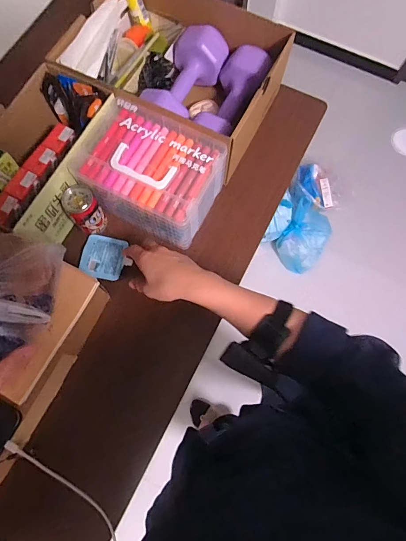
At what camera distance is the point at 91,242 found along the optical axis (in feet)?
2.002

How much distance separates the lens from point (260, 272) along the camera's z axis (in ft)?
5.601

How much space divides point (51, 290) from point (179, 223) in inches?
8.03

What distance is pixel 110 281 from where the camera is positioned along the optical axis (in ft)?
1.953

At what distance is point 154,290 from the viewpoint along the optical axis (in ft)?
1.523

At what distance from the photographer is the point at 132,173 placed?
524 millimetres

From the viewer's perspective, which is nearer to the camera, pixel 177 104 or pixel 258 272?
pixel 177 104

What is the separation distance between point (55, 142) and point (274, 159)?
0.405 meters

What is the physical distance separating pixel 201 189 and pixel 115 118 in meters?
0.194

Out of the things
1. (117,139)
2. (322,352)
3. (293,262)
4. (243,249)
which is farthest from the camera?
(293,262)

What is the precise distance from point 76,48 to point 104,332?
0.509m

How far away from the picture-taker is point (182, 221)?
512 millimetres

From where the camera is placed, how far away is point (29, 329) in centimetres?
46.4

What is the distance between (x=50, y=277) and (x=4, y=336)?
0.310ft

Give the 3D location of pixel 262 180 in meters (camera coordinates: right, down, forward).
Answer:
(0.117, -0.174, 0.670)

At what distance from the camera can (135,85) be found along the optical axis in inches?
26.02

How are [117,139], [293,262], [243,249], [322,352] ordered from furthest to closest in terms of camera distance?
[293,262]
[243,249]
[117,139]
[322,352]

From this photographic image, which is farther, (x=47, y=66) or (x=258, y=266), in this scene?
(x=258, y=266)

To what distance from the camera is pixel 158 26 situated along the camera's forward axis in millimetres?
702

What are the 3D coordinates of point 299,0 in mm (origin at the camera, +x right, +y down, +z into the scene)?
(530, -1484, 1887)

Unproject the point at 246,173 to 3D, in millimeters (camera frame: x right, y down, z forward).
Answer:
(84, -189, 671)

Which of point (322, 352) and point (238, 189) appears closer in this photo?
point (322, 352)

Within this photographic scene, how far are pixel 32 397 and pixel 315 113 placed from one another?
0.724 meters
